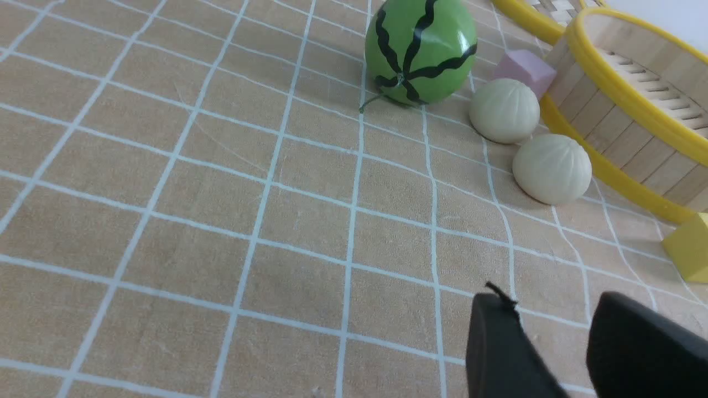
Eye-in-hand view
The point at (240, 303) sits 0.21 meters from the camera.
In camera coordinates, the point at (679, 242) has a depth of 0.36 meters.
Looking through the camera, the point at (480, 205) is about 0.32 meters away.
